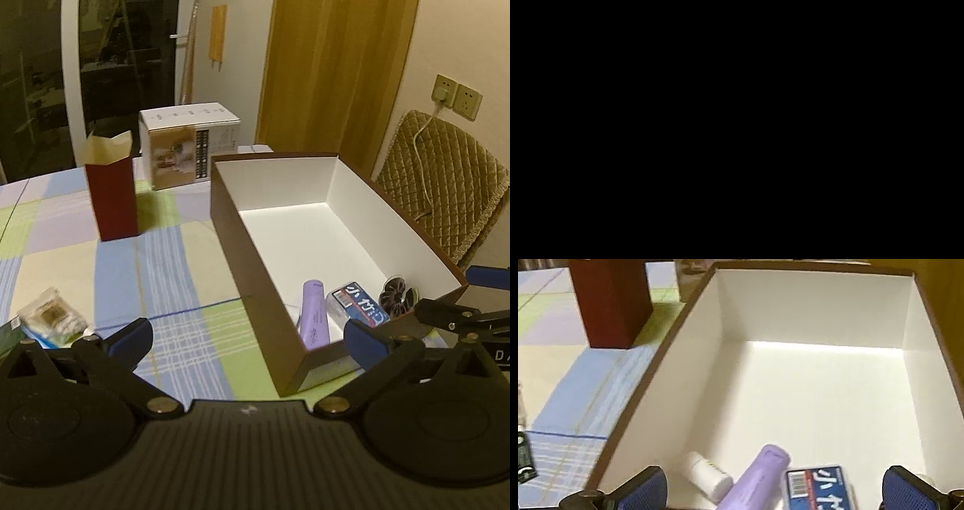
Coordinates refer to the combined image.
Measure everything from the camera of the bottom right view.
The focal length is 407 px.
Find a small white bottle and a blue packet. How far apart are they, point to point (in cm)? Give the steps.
Small white bottle: at (710, 476), depth: about 33.9 cm
Blue packet: at (821, 493), depth: about 31.6 cm
Gap in the image plane: about 9.3 cm
Depth gap = 33.9 - 31.6 = 2.3 cm
Distance = sqrt(gap in the image plane^2 + depth gap^2) = sqrt(9.3^2 + 2.3^2) = 9.6 cm
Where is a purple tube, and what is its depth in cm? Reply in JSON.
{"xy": [756, 480], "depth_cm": 34.1}
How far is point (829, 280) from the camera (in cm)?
47.1
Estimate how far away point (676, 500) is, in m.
0.343
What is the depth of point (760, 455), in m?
0.360
